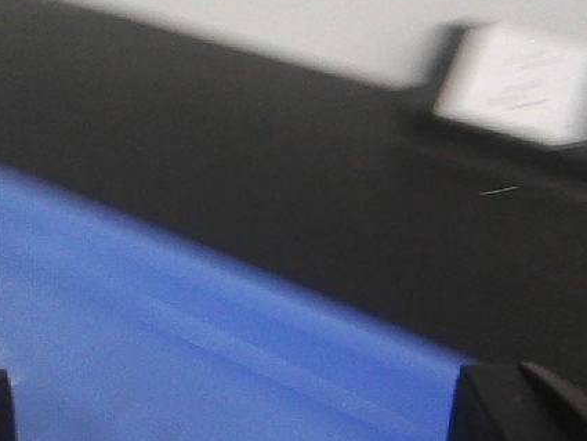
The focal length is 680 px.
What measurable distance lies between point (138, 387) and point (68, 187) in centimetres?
17.2

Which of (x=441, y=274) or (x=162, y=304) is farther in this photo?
(x=441, y=274)

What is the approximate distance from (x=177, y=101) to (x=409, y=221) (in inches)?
8.48

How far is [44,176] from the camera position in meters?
0.426

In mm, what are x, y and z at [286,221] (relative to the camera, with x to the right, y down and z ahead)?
(-4, 1, 422)

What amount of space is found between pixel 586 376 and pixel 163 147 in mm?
296

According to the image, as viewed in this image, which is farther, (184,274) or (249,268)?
(249,268)

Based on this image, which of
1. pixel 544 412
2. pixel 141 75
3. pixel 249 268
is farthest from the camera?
pixel 141 75

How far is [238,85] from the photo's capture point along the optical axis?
1.917ft

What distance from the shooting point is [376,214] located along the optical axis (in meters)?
0.444

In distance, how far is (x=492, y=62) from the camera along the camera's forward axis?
53.1cm

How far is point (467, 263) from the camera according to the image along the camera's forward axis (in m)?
0.414

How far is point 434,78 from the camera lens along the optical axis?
1.747 feet

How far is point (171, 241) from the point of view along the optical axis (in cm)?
38.9

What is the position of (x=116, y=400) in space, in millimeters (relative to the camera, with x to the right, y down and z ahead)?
(-76, 78, 288)

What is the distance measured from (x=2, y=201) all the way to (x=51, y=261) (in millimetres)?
43

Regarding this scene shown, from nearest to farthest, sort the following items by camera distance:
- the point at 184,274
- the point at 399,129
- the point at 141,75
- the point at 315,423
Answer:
the point at 315,423
the point at 184,274
the point at 399,129
the point at 141,75

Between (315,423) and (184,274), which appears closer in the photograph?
(315,423)

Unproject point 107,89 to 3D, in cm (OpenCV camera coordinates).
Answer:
(-15.0, -10.6, 54.3)

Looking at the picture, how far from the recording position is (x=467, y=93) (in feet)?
1.702

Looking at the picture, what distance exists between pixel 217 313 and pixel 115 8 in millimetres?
487

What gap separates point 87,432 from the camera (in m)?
0.273

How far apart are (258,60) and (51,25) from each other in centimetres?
20.3
